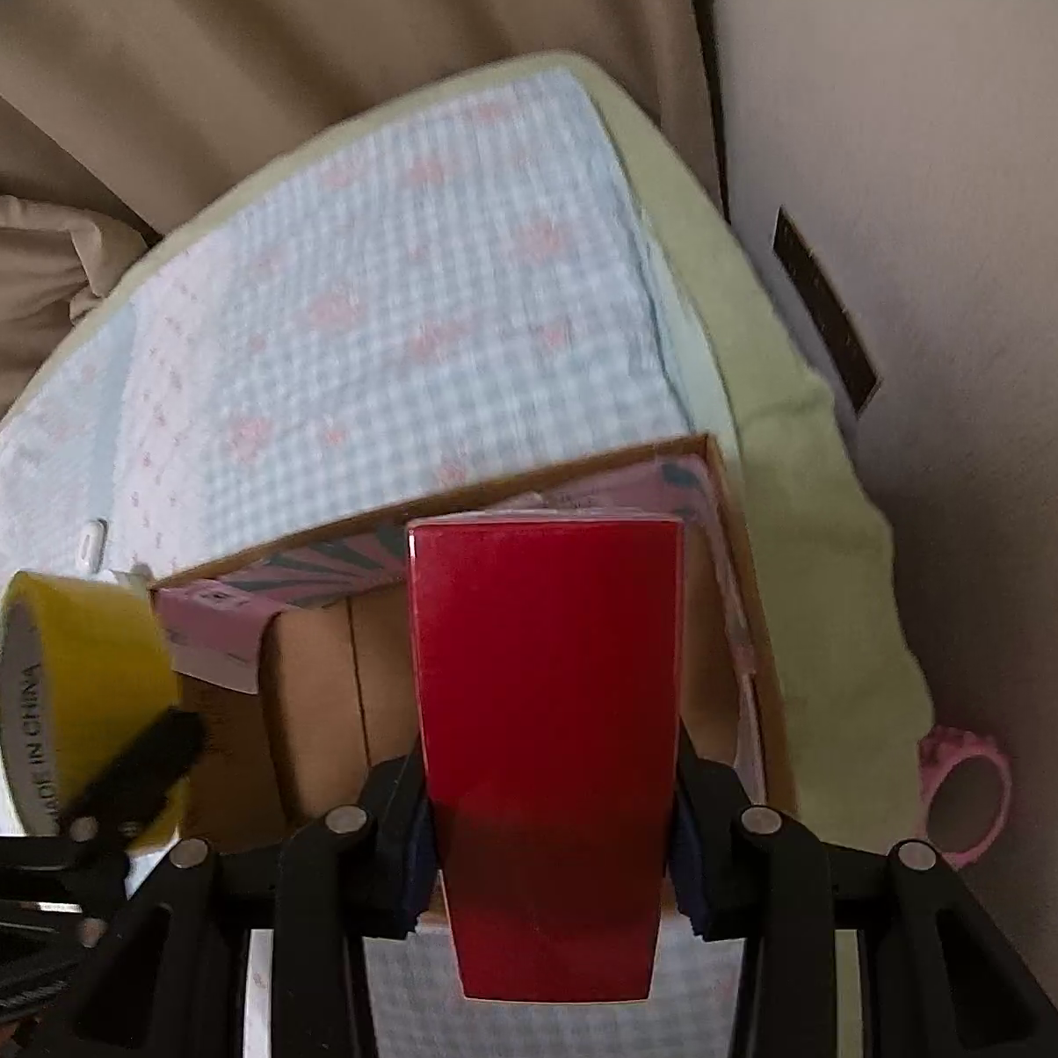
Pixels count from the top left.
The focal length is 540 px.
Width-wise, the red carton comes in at 1.6 inches.
